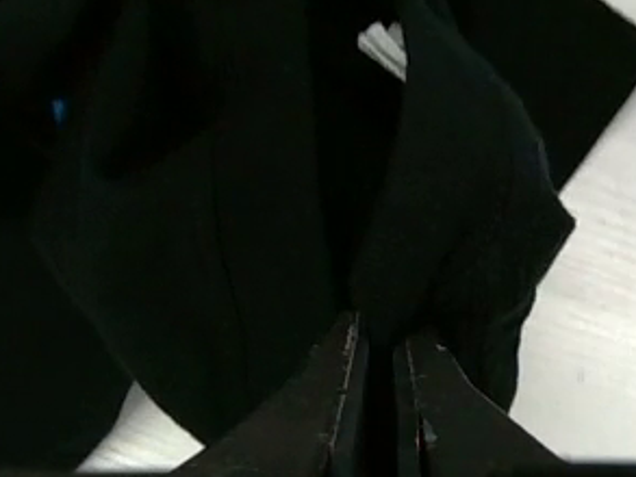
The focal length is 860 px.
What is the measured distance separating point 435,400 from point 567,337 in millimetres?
198

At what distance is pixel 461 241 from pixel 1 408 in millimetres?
171

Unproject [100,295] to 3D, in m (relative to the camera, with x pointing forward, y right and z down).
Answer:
(0.220, -0.054, 0.014)

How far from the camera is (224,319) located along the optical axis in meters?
0.21

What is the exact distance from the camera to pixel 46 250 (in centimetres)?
23.8

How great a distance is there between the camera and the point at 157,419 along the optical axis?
28.9cm

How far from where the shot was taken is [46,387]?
27.0 cm

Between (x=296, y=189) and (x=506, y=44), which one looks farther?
(x=506, y=44)

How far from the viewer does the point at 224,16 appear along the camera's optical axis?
23.5 cm

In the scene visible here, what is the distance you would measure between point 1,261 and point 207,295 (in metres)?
0.08

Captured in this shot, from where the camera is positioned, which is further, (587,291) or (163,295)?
(587,291)

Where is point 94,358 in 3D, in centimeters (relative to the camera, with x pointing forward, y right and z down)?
(27.1, -6.9, 3.7)

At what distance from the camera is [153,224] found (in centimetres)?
22.1

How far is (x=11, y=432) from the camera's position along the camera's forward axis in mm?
270

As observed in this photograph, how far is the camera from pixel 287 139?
22.8cm

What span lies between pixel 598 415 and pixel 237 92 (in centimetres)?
16.3

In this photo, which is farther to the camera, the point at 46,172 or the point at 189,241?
the point at 46,172

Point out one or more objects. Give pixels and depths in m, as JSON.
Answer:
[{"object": "t-shirt", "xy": [237, 196], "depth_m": 0.223}]
